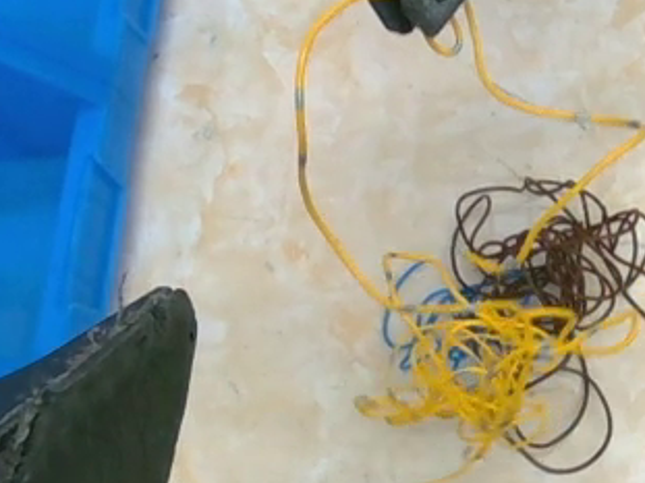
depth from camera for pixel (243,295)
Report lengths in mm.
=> I'd estimate 453 mm.
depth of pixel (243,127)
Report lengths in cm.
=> The depth is 48.6 cm.
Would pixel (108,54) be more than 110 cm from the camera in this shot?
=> no
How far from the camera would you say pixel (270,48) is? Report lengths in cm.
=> Close to 49.8 cm.
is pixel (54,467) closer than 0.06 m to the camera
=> no
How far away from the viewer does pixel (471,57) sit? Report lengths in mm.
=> I'd estimate 462 mm.
